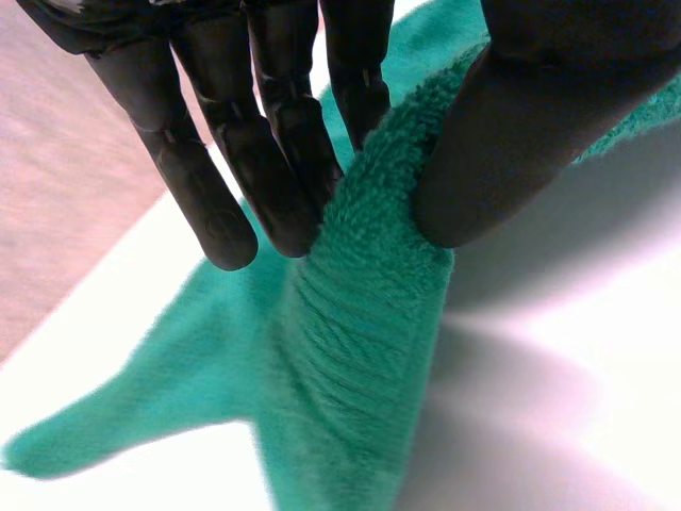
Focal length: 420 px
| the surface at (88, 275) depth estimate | 569 millimeters |
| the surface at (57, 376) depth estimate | 367 millimeters |
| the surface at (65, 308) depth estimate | 521 millimeters |
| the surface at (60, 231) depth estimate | 548 millimeters |
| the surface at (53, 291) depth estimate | 547 millimeters |
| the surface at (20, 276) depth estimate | 523 millimeters |
